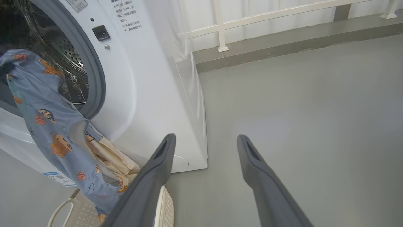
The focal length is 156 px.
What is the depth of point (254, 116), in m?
0.637
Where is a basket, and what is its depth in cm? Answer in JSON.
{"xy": [165, 205], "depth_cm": 35.5}
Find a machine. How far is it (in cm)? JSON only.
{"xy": [151, 78], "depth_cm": 28.4}
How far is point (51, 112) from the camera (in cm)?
30.0
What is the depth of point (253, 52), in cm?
94.4
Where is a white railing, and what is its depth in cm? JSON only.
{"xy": [220, 28], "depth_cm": 94.5}
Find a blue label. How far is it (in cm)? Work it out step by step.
Pixel: (58, 177)
Endpoints: (49, 172), (73, 186)
Size in pixels = sqrt((73 - 49)**2 + (186 - 172)**2) = 28 px
Actual size ~ 9.9 cm
Distance = focal length * actual size / size in pixels = 156 * 9.9 / 28 = 55.2 cm
